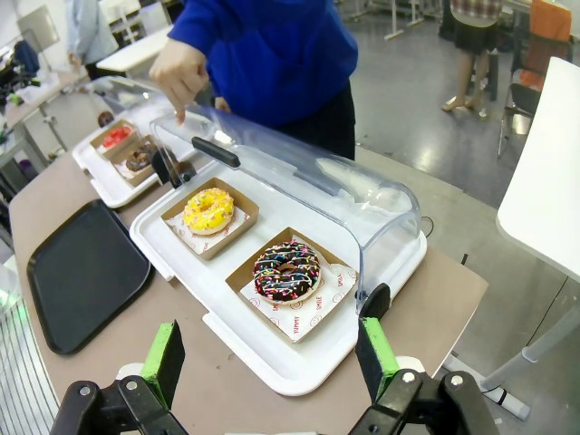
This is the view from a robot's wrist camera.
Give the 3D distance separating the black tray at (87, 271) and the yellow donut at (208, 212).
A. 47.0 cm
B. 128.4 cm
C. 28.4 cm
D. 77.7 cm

C

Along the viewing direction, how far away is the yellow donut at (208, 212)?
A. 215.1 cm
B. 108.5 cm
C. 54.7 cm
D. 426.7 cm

C

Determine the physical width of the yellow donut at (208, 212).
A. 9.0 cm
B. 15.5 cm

A

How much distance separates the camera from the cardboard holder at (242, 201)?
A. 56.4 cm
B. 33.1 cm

A

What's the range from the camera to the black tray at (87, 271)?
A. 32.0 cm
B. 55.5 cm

B

